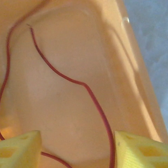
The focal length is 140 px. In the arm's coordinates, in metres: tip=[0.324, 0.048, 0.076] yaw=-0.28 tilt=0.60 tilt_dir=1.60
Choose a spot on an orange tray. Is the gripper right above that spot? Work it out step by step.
Orange tray: at (69, 52)
Going straight down, the gripper lands at: (88, 123)
Offset right in the image ≈ -0.021 m
Offset up in the image ≈ 0.083 m
Image right, in the arm's axes = (cos(yaw), sin(yaw)) = (cos(-0.28), sin(-0.28)) = (0.961, -0.276)
Image up, in the arm's axes = (-sin(yaw), cos(yaw)) = (0.276, 0.961)
Move = offset right * image right + offset up * image up = -0.021 * (0.961, -0.276) + 0.083 * (0.276, 0.961) = (0.003, 0.086) m
Goal = tip + move = (0.324, 0.048) + (0.003, 0.086) = (0.327, 0.134) m
Distance to move = sqrt(0.003^2 + 0.086^2) = 0.086 m
Lined up (within 0.02 m)? 0.086 >= 0.02, so no
